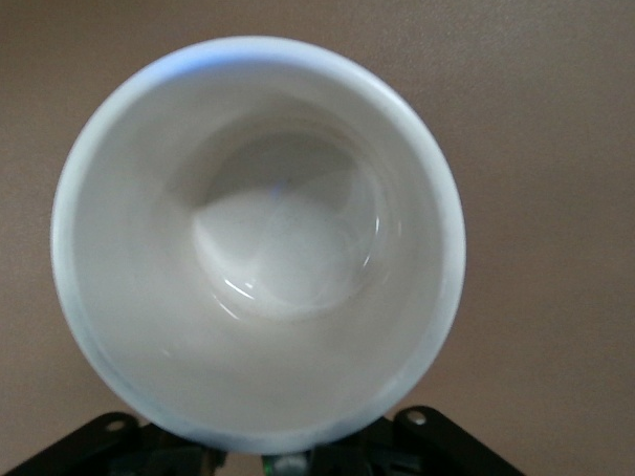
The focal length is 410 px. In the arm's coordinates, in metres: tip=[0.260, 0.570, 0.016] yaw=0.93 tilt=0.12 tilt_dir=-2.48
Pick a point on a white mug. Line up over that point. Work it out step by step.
White mug: pixel (259, 232)
Where the gripper would land: (283, 353)
Offset right in the image ~ -0.007 m
Offset up in the image ~ 0.057 m
Image right, in the arm's axes = (cos(yaw), sin(yaw)) = (cos(0.93), sin(0.93)) = (0.598, 0.802)
Image up, in the arm's axes = (-sin(yaw), cos(yaw)) = (-0.802, 0.598)
Move = offset right * image right + offset up * image up = -0.007 * (0.598, 0.802) + 0.057 * (-0.802, 0.598) = (-0.050, 0.028) m
New position = tip + move = (0.260, 0.570) + (-0.050, 0.028) = (0.210, 0.598) m
Distance to move = sqrt((-0.050)**2 + 0.028**2) = 0.057 m
Lined up before the move (within 0.02 m)? 0.057 >= 0.02, so no
